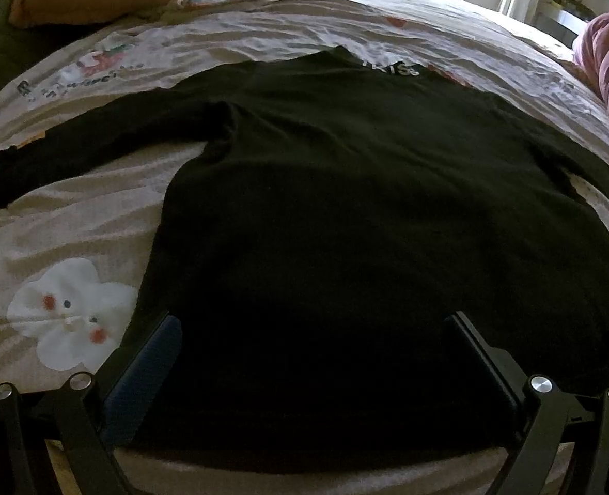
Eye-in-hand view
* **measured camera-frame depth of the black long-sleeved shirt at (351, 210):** 21 cm
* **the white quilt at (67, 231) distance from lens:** 19 cm
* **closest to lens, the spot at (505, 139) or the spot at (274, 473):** the spot at (274, 473)
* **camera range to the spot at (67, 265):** 17 cm
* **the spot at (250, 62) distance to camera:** 36 cm
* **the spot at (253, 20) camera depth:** 50 cm
